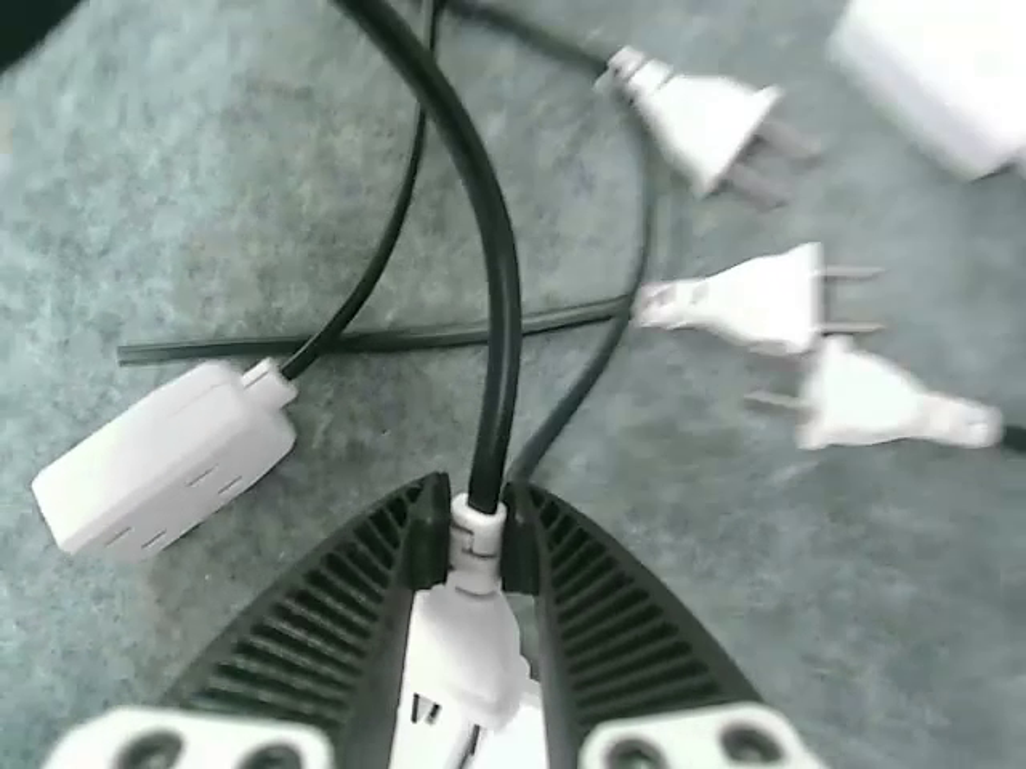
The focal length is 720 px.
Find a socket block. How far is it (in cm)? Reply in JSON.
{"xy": [161, 458], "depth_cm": 15.5}
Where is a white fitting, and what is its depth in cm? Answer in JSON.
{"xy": [467, 633], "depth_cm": 12.9}
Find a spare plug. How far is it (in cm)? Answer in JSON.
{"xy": [755, 300], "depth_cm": 16.1}
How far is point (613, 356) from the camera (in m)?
0.175
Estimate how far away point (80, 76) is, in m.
0.204
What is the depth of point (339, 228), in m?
0.188
